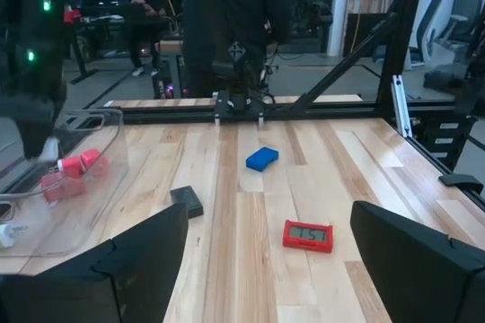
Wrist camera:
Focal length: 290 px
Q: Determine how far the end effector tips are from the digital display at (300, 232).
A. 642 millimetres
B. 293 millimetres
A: B
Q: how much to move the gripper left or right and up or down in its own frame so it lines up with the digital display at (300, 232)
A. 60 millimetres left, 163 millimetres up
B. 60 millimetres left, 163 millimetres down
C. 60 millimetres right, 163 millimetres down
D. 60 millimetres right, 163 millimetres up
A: C
